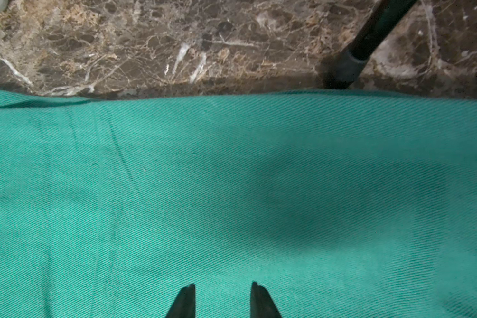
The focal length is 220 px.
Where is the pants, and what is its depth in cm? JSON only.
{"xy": [214, 190], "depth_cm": 15.5}
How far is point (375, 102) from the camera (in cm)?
13.9
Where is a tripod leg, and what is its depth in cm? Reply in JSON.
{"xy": [375, 29], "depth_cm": 11.0}
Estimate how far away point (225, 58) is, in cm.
16.2
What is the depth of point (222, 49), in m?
0.16
